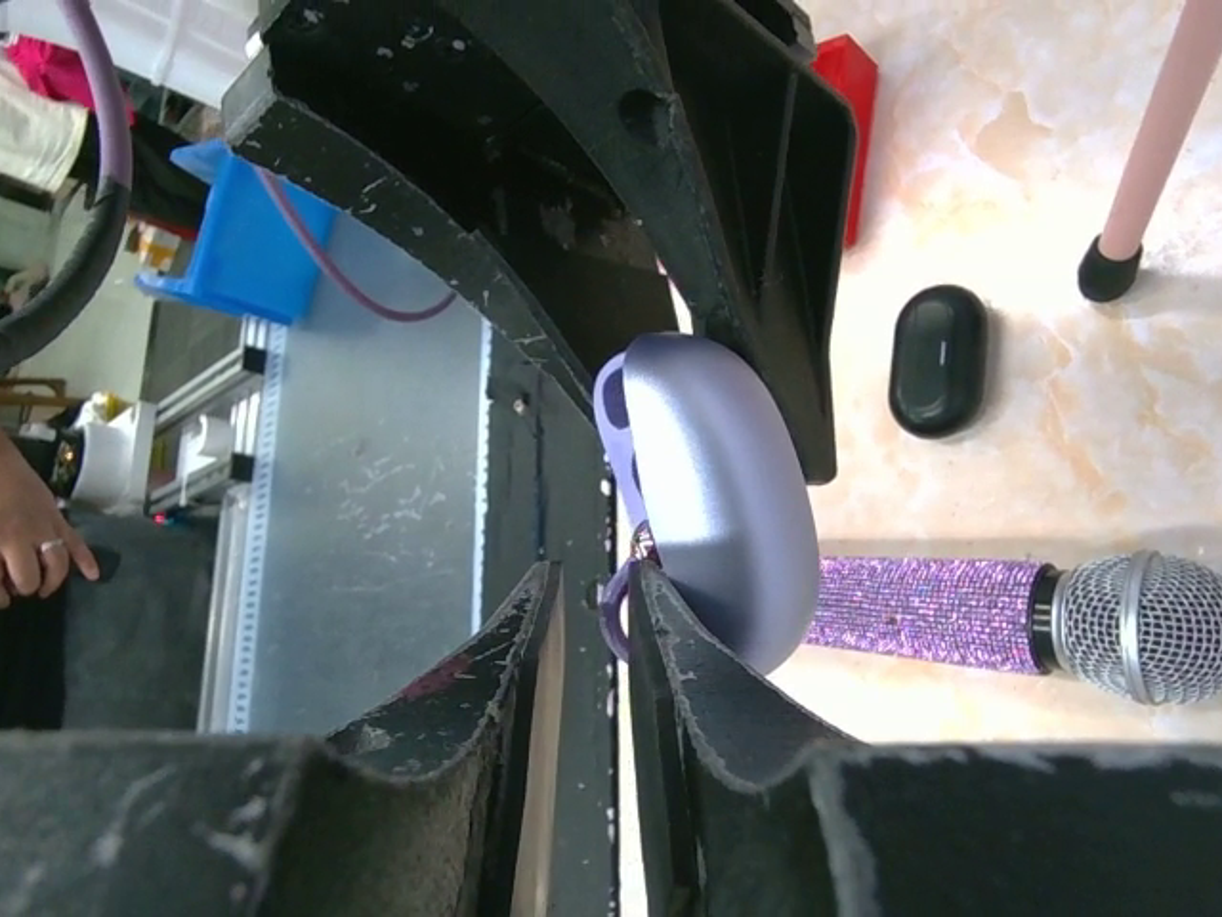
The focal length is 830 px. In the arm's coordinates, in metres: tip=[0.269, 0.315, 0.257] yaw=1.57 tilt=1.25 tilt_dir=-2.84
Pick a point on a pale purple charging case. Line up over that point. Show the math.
Pale purple charging case: at (688, 421)
Going straight down, the gripper lands at: (978, 631)
Offset right in the picture ≈ 0.028 m (as if seen from straight overhead; perspective puts the point's pixel left of the landing spot)
Offset up in the picture ≈ 0.022 m
Picture right, in the arm's axes = (cos(yaw), sin(yaw)) = (cos(1.57), sin(1.57)) = (0.001, 1.000)
Picture up, in the arm's axes = (-sin(yaw), cos(yaw)) = (-1.000, 0.001)
Move = offset right · picture right + offset up · picture up = 0.028 · (0.001, 1.000) + 0.022 · (-1.000, 0.001) = (-0.022, 0.028) m
New position = tip + move = (0.269, 0.315) + (-0.022, 0.028) = (0.247, 0.343) m
Length of the move = √((-0.022)² + 0.028²) = 0.036 m
Lined up already (within 0.02 m)? 0.036 ≥ 0.02, so no
